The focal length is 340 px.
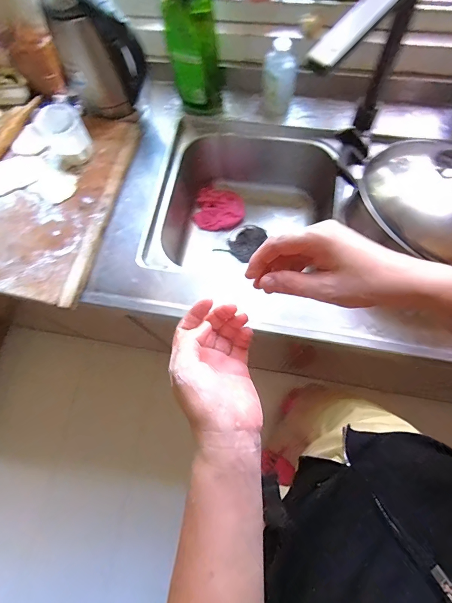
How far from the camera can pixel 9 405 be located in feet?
4.746

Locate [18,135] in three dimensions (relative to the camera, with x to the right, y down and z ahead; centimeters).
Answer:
(-44.8, -35.9, 72.4)

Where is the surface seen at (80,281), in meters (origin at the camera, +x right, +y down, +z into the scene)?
(-0.276, -0.039, 0.637)

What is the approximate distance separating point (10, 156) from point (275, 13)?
0.615 metres

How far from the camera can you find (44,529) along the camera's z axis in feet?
4.587

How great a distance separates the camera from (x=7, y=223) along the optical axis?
26.38 inches

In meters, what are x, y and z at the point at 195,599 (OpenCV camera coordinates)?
(-0.023, 0.227, 0.255)

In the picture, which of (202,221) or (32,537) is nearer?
(202,221)

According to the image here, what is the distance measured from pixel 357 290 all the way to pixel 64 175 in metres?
0.663

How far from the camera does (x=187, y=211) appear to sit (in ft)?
2.849

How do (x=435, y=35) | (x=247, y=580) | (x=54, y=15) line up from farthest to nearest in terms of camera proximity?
(x=435, y=35)
(x=54, y=15)
(x=247, y=580)

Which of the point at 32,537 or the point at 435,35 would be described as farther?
the point at 32,537

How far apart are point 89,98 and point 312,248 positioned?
68.3 centimetres

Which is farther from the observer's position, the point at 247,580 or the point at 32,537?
the point at 32,537

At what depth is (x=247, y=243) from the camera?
2.969ft

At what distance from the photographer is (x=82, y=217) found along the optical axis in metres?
0.669

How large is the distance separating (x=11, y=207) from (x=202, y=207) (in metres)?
0.441

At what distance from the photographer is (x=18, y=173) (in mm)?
700

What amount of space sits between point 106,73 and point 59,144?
173mm

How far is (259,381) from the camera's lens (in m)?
1.236

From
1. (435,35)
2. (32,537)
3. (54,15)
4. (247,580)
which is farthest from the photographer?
(32,537)

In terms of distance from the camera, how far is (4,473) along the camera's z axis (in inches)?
54.49

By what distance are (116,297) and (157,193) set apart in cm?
25.7
